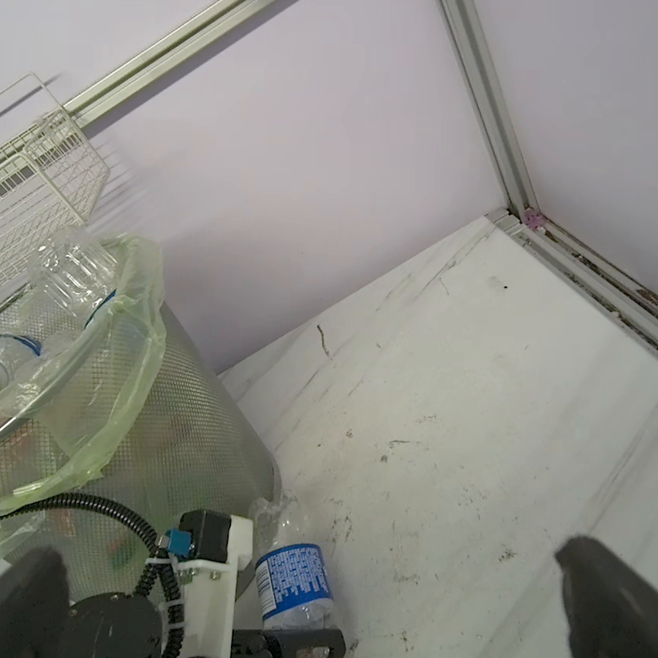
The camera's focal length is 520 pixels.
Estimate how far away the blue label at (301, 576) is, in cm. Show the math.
Actual span ≈ 5.6 cm
Edge pixels: (257, 587), (325, 571)
Span in pixels = √((325 − 257)² + (587 − 571)²) = 70 px
Depth = focal length × actual span / span in pixels = 520 × 5.6 / 70 = 41.6 cm
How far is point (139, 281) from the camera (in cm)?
41.4
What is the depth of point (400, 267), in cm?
74.6
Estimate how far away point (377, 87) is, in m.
0.659
